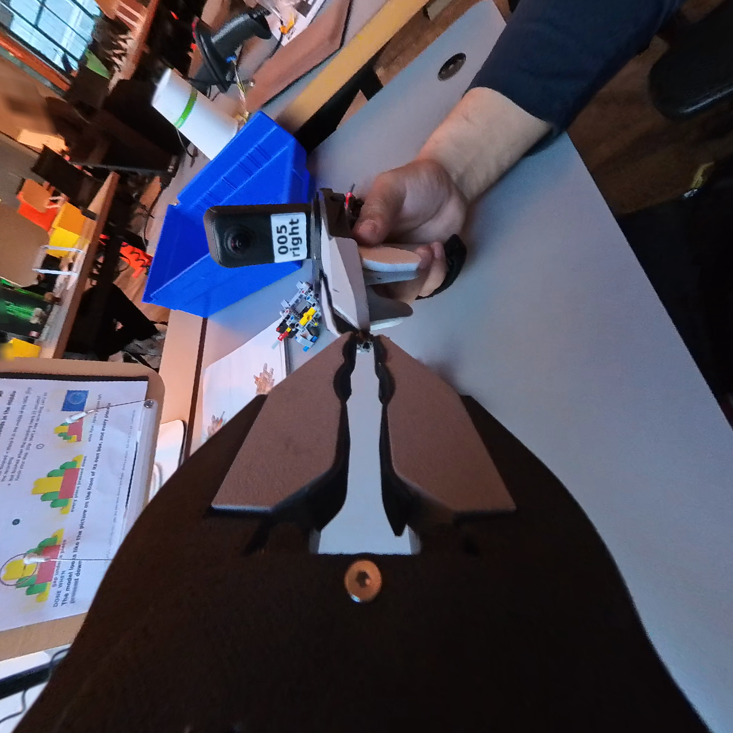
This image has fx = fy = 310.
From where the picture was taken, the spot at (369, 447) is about 0.295 metres away.
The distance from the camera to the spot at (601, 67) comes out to 0.237 metres.
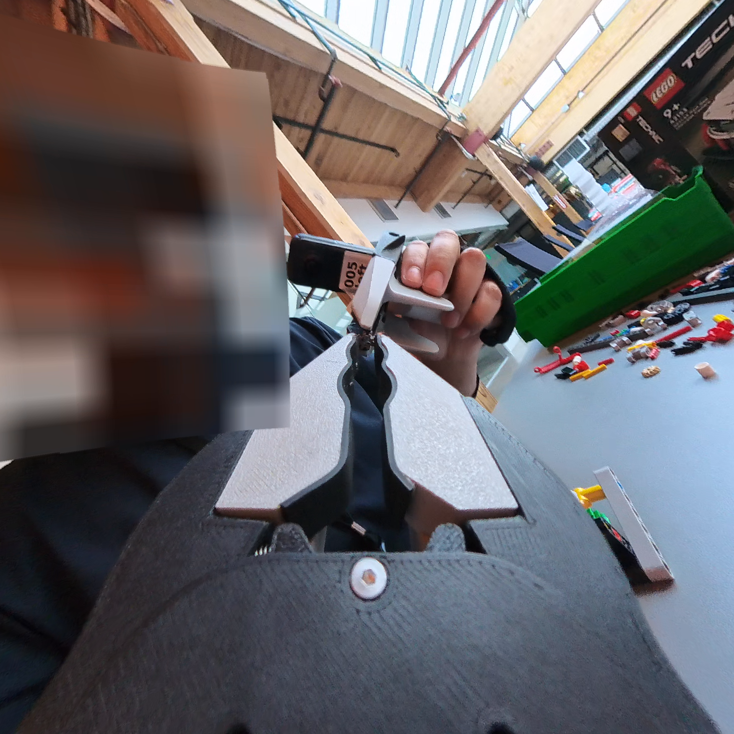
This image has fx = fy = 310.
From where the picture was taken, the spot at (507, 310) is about 0.239 metres away.
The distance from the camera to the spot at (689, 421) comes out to 0.194 metres.
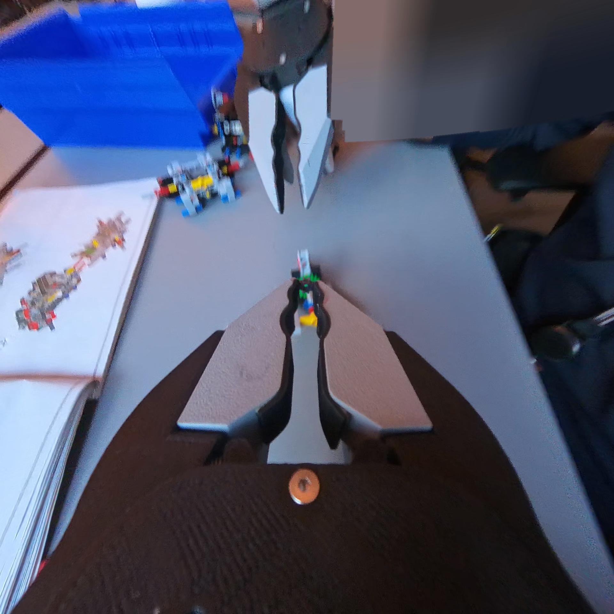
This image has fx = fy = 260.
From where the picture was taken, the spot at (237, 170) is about 0.333 metres away.
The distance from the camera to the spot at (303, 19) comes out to 0.194 metres.
